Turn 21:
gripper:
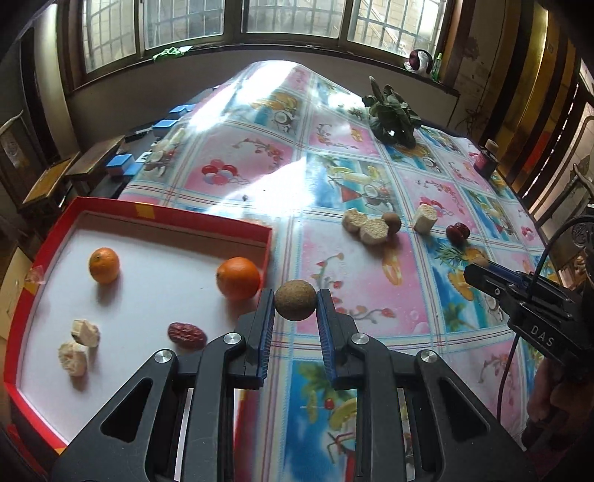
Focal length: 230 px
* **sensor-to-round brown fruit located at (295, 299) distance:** 11cm
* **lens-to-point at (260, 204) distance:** 26cm
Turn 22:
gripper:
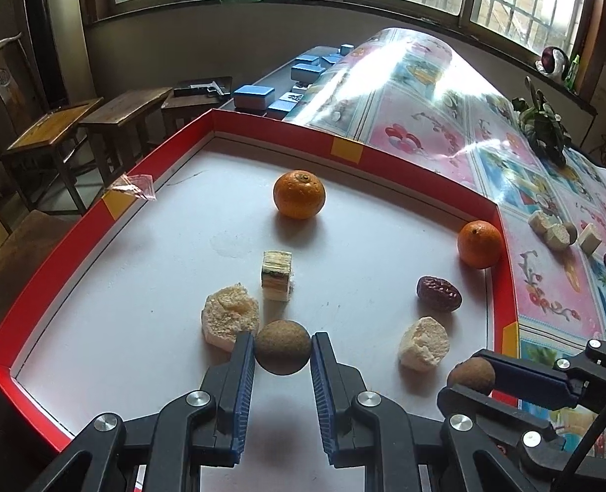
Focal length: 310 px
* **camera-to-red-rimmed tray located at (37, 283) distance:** 12cm
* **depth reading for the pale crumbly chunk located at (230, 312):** 13cm
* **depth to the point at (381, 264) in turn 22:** 19cm
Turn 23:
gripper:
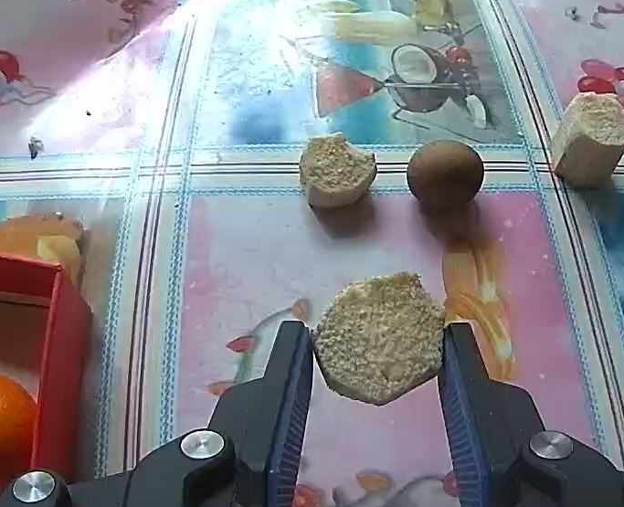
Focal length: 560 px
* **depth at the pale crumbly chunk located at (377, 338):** 12cm
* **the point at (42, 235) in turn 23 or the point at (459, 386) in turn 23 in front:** the point at (459, 386) in turn 23
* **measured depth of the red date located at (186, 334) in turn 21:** 14cm
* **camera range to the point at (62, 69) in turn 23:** 23cm
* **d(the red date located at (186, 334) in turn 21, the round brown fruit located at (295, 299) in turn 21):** 9cm
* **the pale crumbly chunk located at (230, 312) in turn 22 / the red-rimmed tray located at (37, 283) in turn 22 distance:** 11cm
